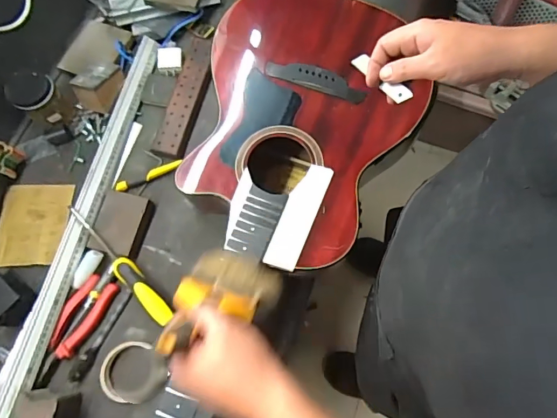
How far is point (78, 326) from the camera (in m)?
0.65
